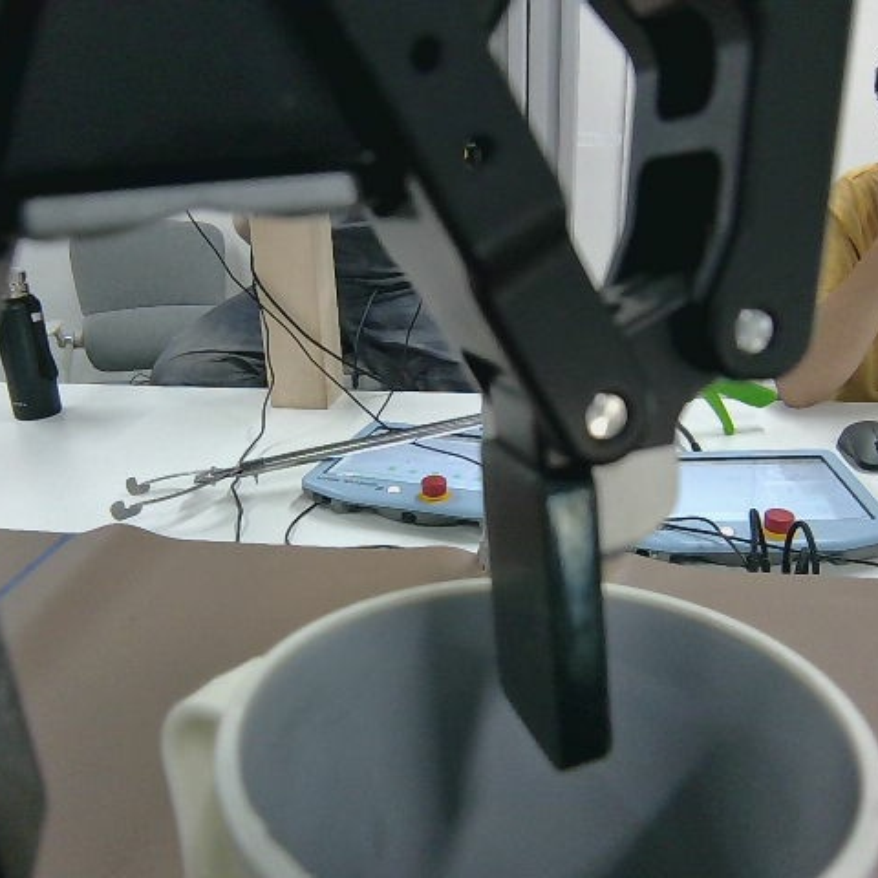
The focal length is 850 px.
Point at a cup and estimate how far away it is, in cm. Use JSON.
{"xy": [364, 749], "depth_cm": 14.0}
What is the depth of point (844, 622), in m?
0.580
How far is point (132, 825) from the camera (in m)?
0.437
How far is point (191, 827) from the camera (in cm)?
10.9
